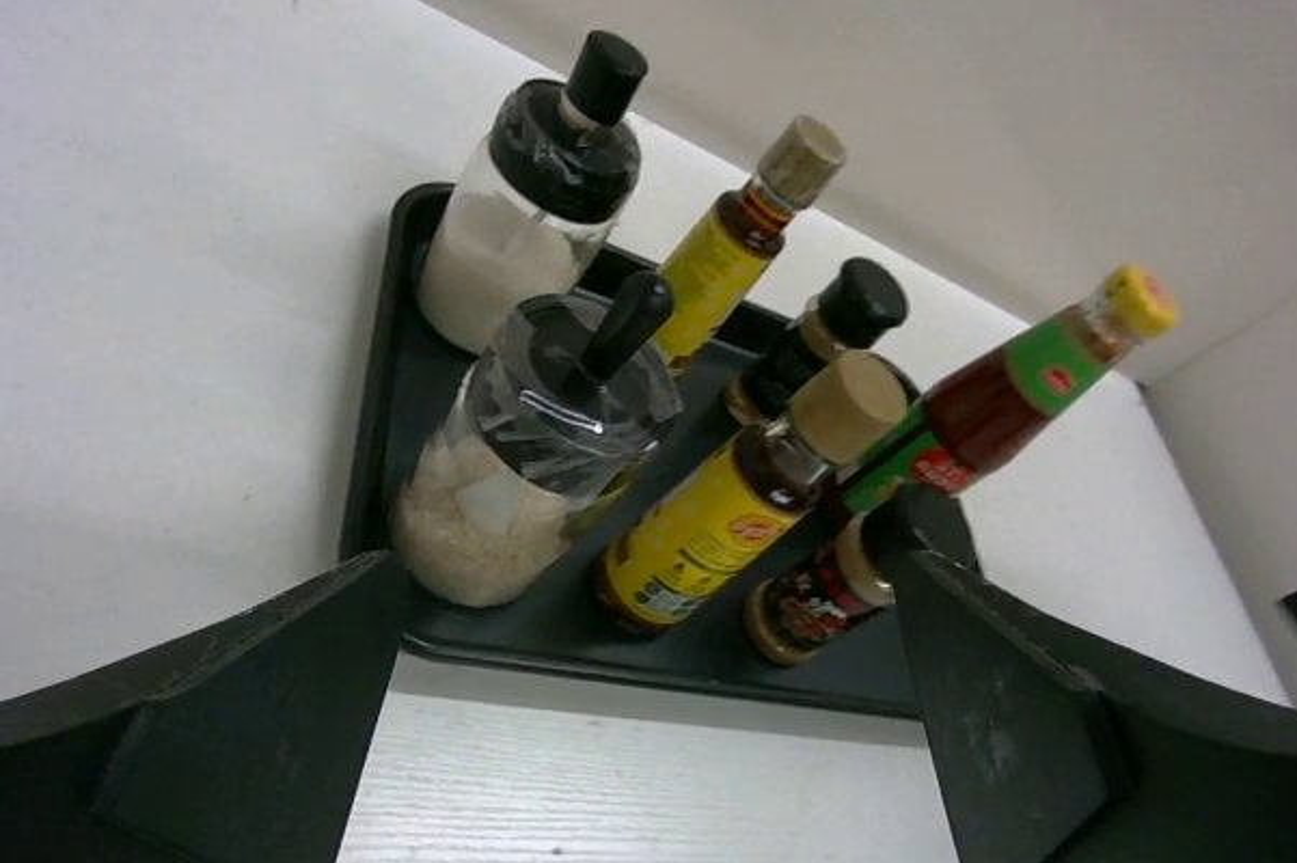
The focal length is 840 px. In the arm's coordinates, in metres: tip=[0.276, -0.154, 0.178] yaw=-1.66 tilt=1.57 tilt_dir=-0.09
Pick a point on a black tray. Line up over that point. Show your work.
Black tray: pixel (553, 628)
Going straight down, the gripper lands at: (364, 823)
Offset right in the image ≈ 0.055 m
Offset up in the image ≈ 0.082 m
Image right, in the arm's axes = (cos(yaw), sin(yaw)) = (cos(-1.66), sin(-1.66)) = (-0.089, -0.996)
Image up, in the arm's axes = (-sin(yaw), cos(yaw)) = (0.996, -0.089)
Move = offset right · image right + offset up · image up = 0.055 · (-0.089, -0.996) + 0.082 · (0.996, -0.089) = (0.077, -0.062) m
New position = tip + move = (0.276, -0.154) + (0.077, -0.062) = (0.353, -0.216) m
Length of the move = √(0.077² + (-0.062)²) = 0.099 m
Lined up already (within 0.02 m)? 0.099 ≥ 0.02, so no
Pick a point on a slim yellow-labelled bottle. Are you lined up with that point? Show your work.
Slim yellow-labelled bottle: pixel (745, 497)
Going straight down, the gripper lands at: (364, 823)
Offset right in the image ≈ 0.077 m
Offset up in the image ≈ 0.093 m
Image right, in the arm's axes = (cos(yaw), sin(yaw)) = (cos(-1.66), sin(-1.66)) = (-0.089, -0.996)
Image up, in the arm's axes = (-sin(yaw), cos(yaw)) = (0.996, -0.089)
Move = offset right · image right + offset up · image up = 0.077 · (-0.089, -0.996) + 0.093 · (0.996, -0.089) = (0.086, -0.085) m
New position = tip + move = (0.276, -0.154) + (0.086, -0.085) = (0.362, -0.239) m
Length of the move = √(0.086² + (-0.085)²) = 0.121 m
Lined up (within 0.02 m)? 0.121 ≥ 0.02, so no
